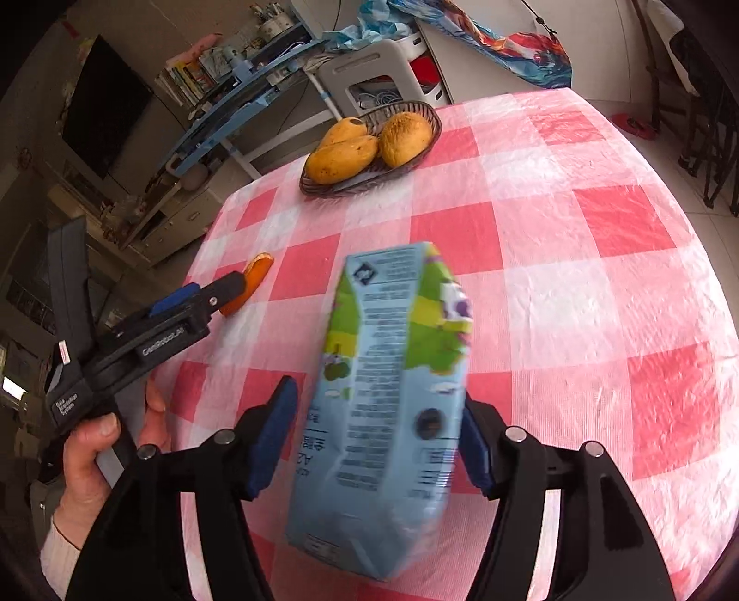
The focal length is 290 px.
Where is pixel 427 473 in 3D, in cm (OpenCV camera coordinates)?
(1.8, 4.9, 7.5)

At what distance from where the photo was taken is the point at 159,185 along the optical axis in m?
1.247

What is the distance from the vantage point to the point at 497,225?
14.9 cm

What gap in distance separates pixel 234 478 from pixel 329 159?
0.237m

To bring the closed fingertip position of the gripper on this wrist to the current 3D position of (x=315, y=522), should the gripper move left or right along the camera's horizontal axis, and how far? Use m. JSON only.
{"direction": "left", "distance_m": 0.021}

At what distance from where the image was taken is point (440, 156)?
204 mm

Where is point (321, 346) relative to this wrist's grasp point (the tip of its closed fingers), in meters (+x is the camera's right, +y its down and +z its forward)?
(-0.030, -0.015, 0.037)

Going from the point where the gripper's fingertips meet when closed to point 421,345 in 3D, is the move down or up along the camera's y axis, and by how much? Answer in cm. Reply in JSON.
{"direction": "up", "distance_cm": 2.5}

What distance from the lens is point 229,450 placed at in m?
0.068

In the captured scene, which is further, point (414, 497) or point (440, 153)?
point (440, 153)

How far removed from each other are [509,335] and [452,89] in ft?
3.503

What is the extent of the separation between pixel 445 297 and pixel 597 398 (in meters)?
0.079

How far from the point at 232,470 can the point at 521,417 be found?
107 millimetres

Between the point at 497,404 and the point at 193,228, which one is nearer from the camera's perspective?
the point at 497,404

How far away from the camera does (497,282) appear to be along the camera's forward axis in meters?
0.133

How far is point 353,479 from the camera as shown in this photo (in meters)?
0.083

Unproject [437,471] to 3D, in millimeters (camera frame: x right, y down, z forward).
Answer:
(21, 49, 74)

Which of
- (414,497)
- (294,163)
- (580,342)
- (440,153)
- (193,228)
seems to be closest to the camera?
(414,497)

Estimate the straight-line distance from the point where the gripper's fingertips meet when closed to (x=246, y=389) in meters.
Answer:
0.100

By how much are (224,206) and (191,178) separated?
1.175 meters

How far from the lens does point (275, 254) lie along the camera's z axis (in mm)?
239

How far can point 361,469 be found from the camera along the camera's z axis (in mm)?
84

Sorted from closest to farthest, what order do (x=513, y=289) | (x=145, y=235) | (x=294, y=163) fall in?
(x=513, y=289)
(x=294, y=163)
(x=145, y=235)

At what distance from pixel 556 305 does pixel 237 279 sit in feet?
0.639

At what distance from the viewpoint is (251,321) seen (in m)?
0.209

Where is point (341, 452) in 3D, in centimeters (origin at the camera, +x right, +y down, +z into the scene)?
(-1.0, 5.0, 9.1)

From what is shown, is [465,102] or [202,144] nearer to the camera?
[465,102]
